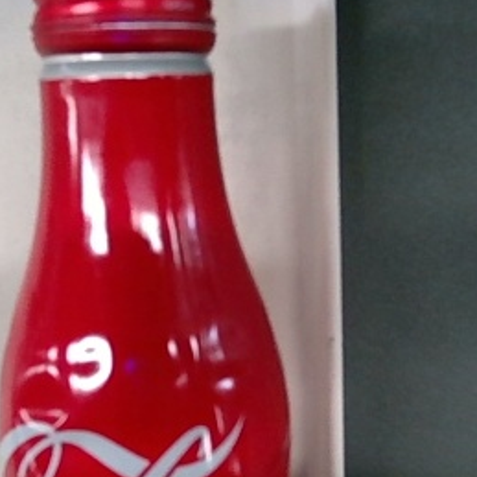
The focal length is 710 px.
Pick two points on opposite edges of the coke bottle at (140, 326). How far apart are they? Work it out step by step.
True size ≈ 4.0 cm
Edges: (13, 326), (269, 326)
Apparent size = 269 - 13 = 256 px
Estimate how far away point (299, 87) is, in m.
0.169
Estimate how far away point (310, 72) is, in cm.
16.8
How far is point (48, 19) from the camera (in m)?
0.100
